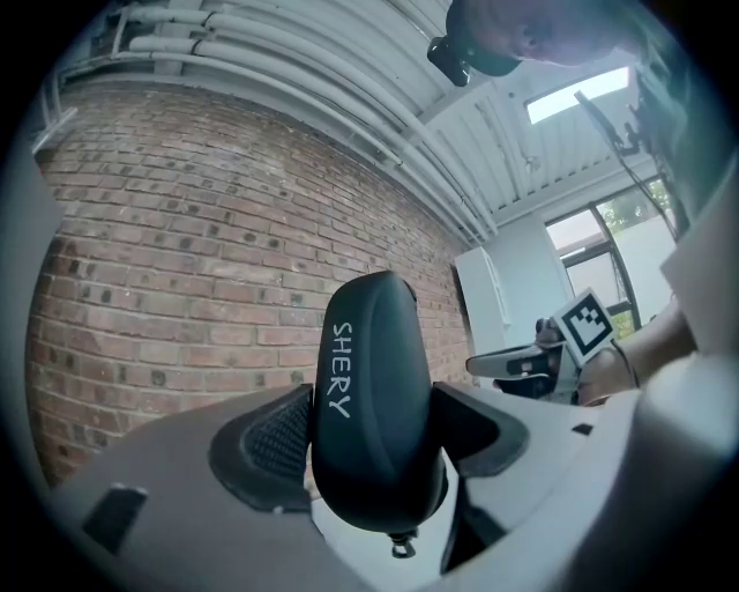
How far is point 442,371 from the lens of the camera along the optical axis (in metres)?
0.95

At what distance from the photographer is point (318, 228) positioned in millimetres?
655

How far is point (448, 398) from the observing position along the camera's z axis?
8.5 centimetres

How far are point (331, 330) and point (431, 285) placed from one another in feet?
3.68

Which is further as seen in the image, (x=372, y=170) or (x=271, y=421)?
(x=372, y=170)

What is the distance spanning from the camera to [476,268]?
4.306ft

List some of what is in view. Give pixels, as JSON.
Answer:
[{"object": "glasses case", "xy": [371, 404]}]

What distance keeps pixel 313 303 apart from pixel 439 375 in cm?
80.8

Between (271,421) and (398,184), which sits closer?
(271,421)

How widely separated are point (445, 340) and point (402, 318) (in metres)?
1.09

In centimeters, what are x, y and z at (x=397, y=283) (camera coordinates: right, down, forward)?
(1.7, -0.8, 11.4)

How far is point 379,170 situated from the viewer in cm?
119.8

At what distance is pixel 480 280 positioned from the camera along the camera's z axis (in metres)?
1.28

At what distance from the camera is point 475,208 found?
72.20 inches

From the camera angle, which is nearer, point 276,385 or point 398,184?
point 276,385

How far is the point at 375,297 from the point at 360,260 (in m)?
0.68

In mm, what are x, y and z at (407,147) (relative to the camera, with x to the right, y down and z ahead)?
(249, -1083, 1021)

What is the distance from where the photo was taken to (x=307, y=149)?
0.75 metres
